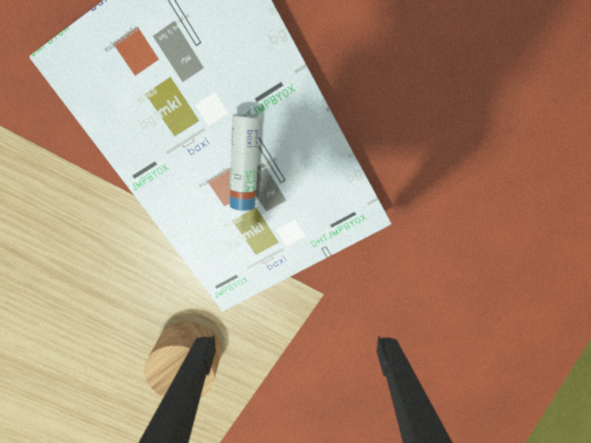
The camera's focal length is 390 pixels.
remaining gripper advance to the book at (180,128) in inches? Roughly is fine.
3 inches.
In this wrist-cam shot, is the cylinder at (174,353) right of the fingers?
No.
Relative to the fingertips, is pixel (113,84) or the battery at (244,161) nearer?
The battery at (244,161).
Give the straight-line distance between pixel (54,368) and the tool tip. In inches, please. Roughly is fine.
9 inches.
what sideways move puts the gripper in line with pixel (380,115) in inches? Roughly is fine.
Right 2 inches.
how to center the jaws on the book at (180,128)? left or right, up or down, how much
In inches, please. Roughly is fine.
Left 2 inches; up 3 inches.
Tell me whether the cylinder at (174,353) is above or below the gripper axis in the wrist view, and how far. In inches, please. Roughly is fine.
Down 2 inches.
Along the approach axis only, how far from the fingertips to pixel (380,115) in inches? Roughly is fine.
4 inches.
